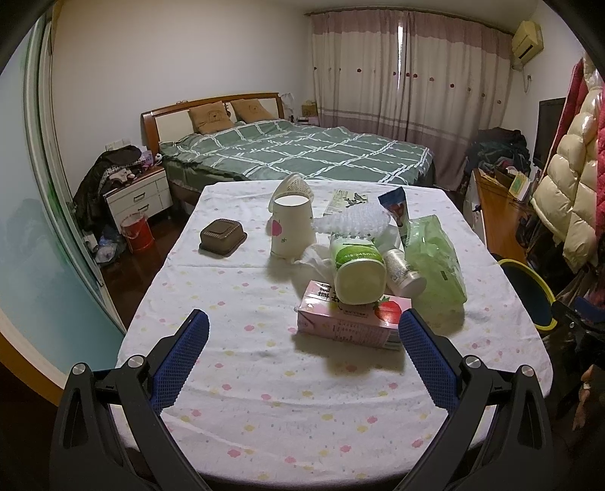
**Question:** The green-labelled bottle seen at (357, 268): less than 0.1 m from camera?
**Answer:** No

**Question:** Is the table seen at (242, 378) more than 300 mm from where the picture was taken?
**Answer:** No

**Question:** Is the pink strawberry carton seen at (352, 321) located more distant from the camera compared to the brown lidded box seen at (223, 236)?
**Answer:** No

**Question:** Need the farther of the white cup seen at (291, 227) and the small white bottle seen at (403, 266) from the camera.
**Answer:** The white cup is more distant.

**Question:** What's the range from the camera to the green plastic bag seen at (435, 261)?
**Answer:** Looks like 23.5 cm.

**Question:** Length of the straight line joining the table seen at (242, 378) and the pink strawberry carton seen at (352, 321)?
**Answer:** I get 12.5 cm.

